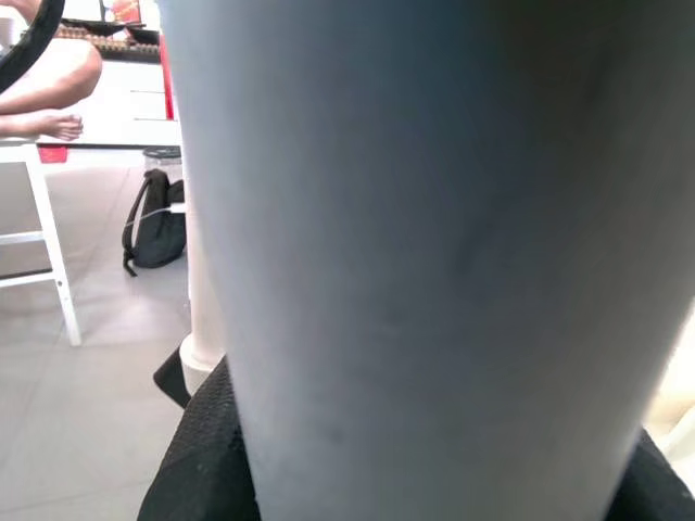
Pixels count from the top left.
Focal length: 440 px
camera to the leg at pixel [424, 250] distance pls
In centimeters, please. It's about 4.7 cm away.
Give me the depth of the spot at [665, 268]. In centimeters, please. The spot at [665, 268] sits about 5.1 cm away.
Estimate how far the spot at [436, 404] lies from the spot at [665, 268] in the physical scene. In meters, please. About 0.031 m.
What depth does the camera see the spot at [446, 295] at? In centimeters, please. That's 4.8 cm.
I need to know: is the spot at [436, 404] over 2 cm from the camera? Yes
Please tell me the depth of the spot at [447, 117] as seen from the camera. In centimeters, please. 4.2 cm or so.
